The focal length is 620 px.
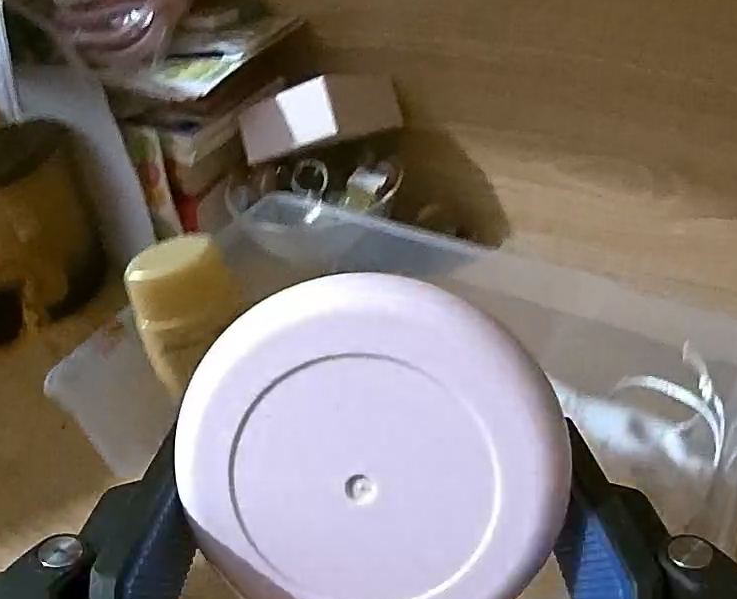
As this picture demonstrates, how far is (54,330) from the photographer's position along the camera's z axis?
37.7 centimetres

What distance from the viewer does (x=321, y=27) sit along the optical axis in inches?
14.76

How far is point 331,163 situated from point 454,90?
0.288 feet

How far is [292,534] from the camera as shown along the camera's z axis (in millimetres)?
91

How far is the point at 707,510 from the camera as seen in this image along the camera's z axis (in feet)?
0.603

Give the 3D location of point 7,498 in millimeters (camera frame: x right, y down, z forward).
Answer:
(-192, 107, 277)

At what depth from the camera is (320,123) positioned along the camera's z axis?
0.331 m

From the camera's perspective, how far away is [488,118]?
1.182 feet

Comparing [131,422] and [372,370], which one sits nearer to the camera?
[372,370]

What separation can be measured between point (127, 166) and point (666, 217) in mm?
328

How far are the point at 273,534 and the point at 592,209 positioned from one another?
32.5 cm

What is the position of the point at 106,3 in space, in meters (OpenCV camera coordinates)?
(-0.171, -0.191, 0.343)

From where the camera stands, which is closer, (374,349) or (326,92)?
(374,349)

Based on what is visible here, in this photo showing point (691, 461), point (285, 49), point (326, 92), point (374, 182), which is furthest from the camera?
point (285, 49)

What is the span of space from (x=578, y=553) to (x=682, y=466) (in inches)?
5.21

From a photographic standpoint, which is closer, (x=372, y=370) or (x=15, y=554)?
(x=372, y=370)

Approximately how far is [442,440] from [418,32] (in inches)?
12.44

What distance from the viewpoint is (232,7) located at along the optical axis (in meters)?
0.363

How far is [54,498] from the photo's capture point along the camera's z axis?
0.909 feet

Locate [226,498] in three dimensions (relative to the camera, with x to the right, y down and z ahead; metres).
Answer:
(-0.022, 0.031, 0.092)

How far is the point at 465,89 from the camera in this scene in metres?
0.356

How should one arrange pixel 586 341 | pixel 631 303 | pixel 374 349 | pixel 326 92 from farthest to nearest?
1. pixel 326 92
2. pixel 586 341
3. pixel 631 303
4. pixel 374 349

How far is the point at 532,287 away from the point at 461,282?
3.7cm
